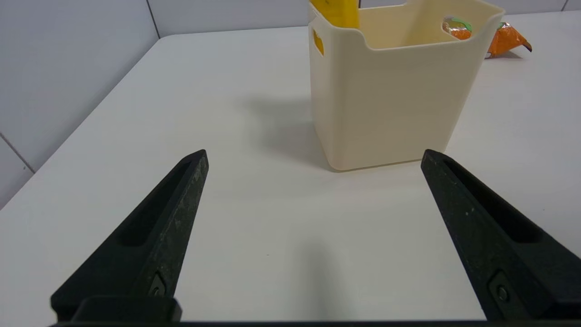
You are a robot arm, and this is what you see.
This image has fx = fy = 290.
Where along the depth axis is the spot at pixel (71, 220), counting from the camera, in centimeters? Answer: ~24.0 centimeters
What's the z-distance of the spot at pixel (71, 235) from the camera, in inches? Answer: ~9.0 inches
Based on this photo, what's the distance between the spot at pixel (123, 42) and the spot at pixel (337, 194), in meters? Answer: ~0.437 meters
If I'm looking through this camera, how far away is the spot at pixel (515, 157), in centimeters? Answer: ~26.9 centimeters
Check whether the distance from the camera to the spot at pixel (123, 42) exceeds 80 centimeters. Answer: nope
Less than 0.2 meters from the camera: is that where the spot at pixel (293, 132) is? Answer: nope
